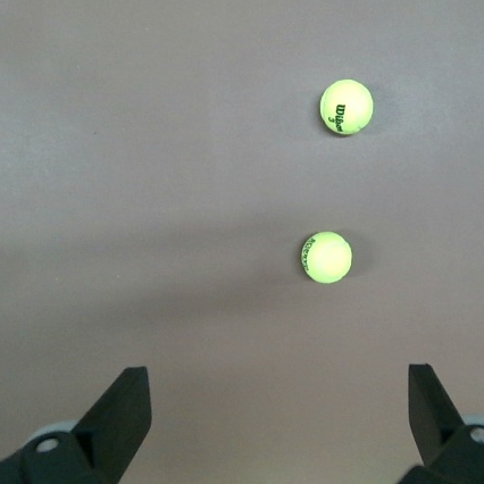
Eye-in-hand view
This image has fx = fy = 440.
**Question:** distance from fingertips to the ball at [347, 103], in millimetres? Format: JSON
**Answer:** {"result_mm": 421}

